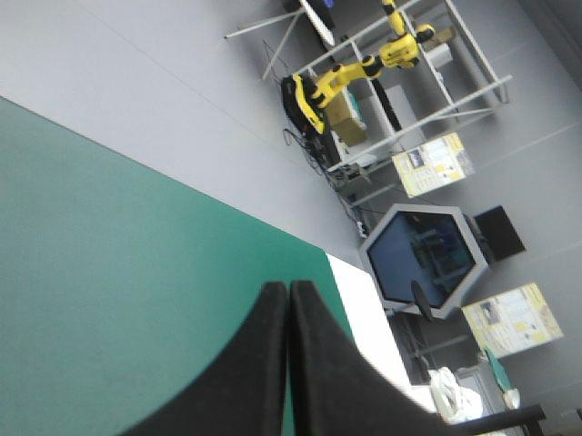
**Question:** Give me the direct distance from the surface at (174, 325) to the surface at (537, 338). Tell me briefly.
**Answer:** Around 3.86 m.

**Question:** Compare the depth of the surface at (539, 347) and the surface at (174, 325). Which is farther? Tell me briefly.
**Answer:** Looks like the surface at (539, 347).

**Question:** please estimate depth for the surface at (537, 338)
Tell me briefly.
**Answer:** That's 3.60 m.

**Question:** I'd like the distance from the camera to the surface at (171, 113). Tell me briefly.
**Answer:** 2.44 m or so.

